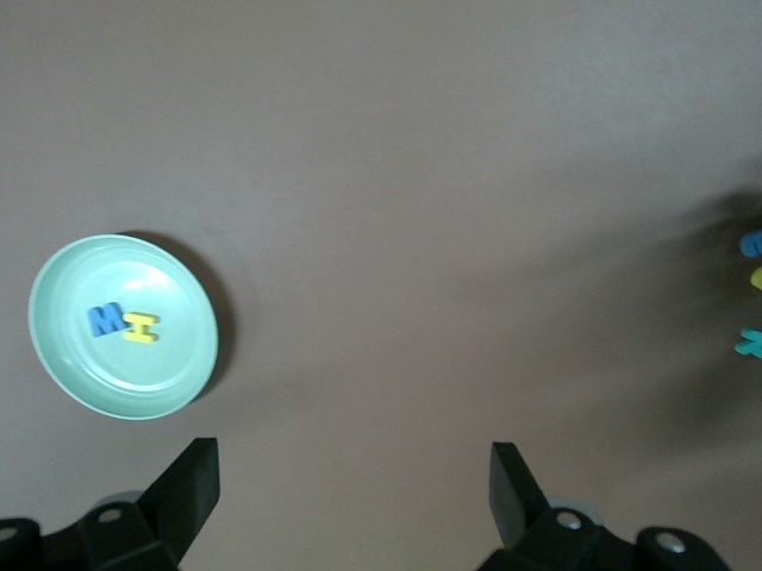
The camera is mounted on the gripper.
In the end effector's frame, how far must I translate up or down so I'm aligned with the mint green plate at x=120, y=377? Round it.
Down: 6 cm.
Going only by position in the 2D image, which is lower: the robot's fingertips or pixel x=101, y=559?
Pixel x=101, y=559.
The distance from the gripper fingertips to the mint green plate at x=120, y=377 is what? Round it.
44 cm.
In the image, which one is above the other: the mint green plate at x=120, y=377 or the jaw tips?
The mint green plate at x=120, y=377.
